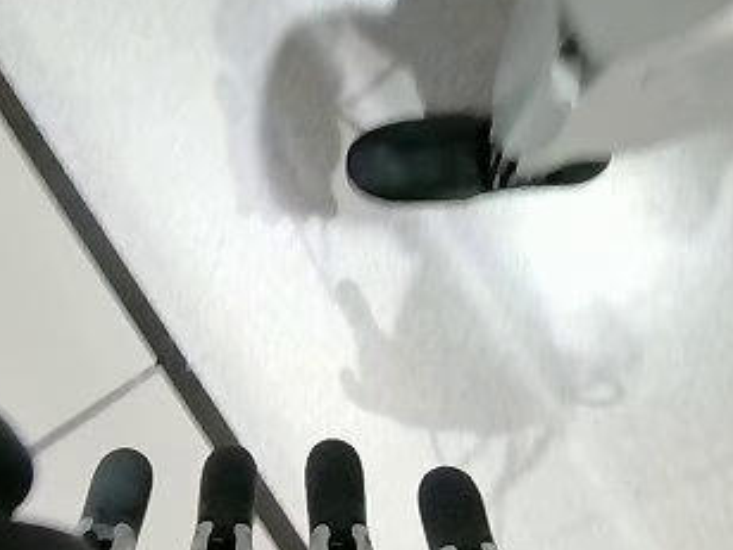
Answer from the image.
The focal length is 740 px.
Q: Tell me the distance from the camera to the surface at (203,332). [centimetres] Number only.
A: 60.2
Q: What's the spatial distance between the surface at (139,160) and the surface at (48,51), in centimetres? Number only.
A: 10.8
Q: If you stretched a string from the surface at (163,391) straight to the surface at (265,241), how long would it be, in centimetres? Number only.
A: 14.4
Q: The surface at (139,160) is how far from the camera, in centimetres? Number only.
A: 57.8
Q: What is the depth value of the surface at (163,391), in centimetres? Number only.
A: 52.2
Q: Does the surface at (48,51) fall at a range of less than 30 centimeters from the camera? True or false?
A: false
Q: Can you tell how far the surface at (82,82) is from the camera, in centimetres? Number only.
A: 57.1
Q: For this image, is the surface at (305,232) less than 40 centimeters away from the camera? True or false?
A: false
